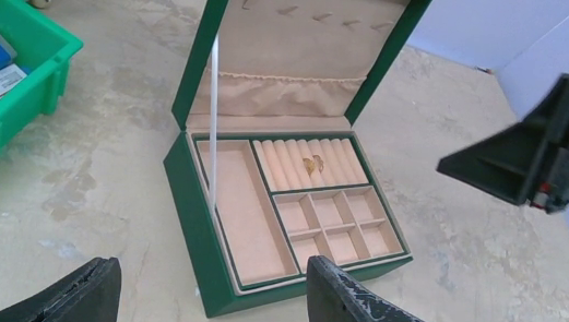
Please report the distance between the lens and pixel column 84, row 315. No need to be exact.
4 inches

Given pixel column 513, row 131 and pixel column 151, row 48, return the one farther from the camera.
Pixel column 151, row 48

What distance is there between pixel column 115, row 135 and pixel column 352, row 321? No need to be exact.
17 inches

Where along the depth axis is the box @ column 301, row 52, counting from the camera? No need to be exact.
19 inches

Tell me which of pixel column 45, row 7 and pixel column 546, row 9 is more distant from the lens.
Pixel column 546, row 9

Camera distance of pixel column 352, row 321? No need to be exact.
4 inches

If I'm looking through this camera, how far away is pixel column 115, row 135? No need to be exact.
19 inches

